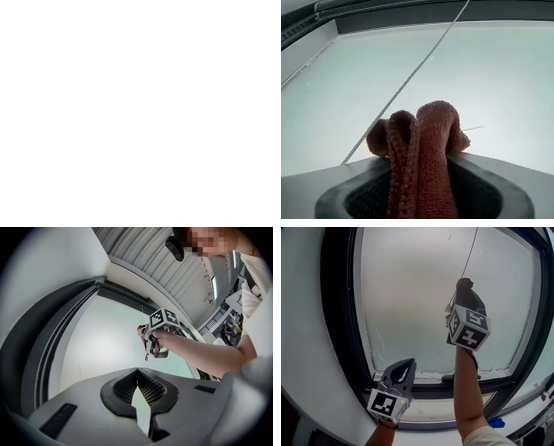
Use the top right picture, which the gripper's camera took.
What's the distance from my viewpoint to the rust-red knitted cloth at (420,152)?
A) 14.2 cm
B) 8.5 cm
B)
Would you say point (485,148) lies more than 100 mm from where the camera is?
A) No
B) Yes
B)
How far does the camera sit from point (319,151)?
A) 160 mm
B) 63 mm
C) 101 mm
A)
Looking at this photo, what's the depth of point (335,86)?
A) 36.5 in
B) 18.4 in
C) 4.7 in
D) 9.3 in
D)
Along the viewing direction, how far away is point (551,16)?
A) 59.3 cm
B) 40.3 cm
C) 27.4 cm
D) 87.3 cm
C)
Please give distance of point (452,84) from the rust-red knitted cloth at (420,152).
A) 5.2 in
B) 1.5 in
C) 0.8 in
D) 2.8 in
A)
